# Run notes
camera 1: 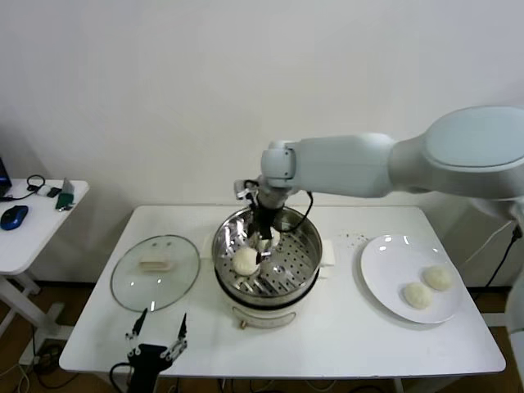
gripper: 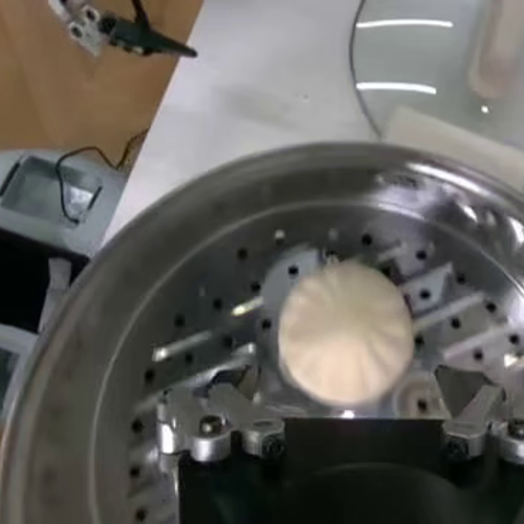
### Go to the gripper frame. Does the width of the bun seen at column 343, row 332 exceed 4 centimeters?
Yes.

